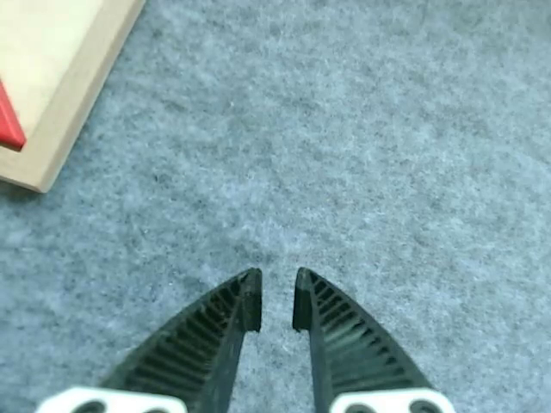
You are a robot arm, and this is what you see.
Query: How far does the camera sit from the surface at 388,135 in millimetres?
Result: 170
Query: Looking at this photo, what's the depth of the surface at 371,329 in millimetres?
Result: 96
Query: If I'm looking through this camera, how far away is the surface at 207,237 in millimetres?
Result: 146
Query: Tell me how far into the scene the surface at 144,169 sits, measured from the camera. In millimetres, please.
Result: 147
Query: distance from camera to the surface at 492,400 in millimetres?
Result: 152
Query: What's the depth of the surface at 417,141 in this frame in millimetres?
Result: 173
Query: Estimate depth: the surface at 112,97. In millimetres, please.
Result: 151
